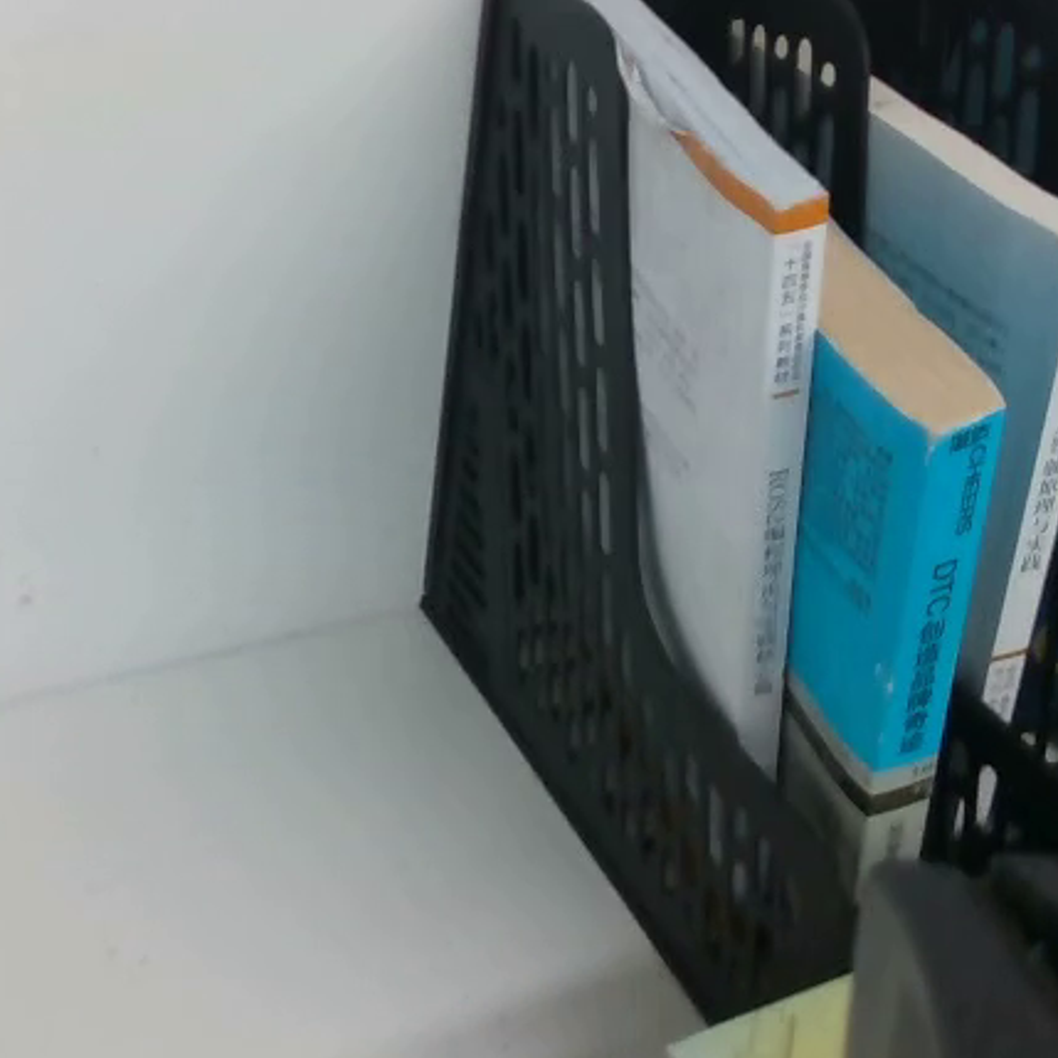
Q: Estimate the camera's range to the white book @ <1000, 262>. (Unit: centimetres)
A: 40.5 centimetres, roughly.
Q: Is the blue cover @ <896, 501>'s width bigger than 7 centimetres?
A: No.
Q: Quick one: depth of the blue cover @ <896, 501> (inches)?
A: The camera is 14.5 inches from the blue cover @ <896, 501>.
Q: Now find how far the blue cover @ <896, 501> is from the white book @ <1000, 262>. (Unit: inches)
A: Best guess: 3.4 inches.
